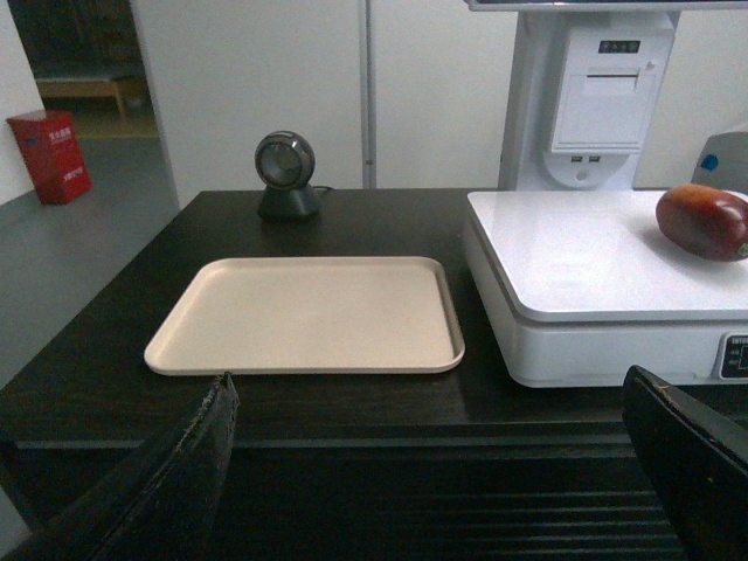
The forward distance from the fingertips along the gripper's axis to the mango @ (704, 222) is 0.301 m.
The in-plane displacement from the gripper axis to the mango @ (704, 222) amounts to 0.267 m to the right and 0.085 m down.
